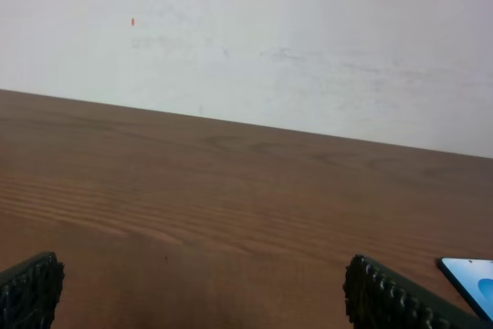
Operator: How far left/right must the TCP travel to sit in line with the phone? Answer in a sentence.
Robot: With respect to the gripper tips, the lateral displacement of the phone is 28.3cm to the right.
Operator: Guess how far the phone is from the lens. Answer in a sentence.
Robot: Along the camera's viewing axis, the phone is 31.3cm out.
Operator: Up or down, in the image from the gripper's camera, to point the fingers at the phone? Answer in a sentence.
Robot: As shown by the wrist cam, the gripper reaches the phone in aim by moving down.
